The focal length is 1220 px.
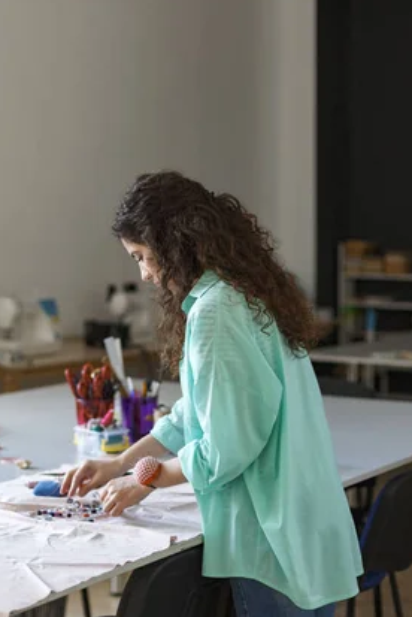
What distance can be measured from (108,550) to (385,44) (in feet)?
24.4

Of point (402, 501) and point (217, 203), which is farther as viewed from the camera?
point (402, 501)

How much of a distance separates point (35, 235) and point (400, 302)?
9.78 feet

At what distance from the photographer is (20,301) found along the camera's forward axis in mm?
6363

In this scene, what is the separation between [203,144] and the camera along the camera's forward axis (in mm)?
8333

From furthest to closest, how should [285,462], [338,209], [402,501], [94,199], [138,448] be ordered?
[338,209] → [94,199] → [402,501] → [138,448] → [285,462]

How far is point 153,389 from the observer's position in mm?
3601

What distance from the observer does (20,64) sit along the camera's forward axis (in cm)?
686

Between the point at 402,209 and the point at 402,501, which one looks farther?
the point at 402,209

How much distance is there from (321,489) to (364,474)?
73 cm

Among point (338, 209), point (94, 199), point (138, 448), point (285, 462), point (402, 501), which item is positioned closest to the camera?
point (285, 462)

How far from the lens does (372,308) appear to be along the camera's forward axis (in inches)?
353

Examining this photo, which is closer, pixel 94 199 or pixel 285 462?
pixel 285 462

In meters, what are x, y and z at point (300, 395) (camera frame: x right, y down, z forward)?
(0.18, 0.17, 2.38)

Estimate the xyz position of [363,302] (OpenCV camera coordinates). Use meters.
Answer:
(1.14, -0.04, 8.92)

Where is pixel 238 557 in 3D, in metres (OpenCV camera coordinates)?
(0.06, 0.48, 2.36)

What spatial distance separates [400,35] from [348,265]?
177cm

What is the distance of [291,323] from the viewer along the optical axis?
238cm

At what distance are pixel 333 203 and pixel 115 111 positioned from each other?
2.19m

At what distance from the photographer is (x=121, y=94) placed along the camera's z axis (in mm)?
7623

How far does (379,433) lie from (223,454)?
1.49 m

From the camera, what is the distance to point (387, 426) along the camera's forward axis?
3808 millimetres

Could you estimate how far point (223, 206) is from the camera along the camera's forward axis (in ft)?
7.93
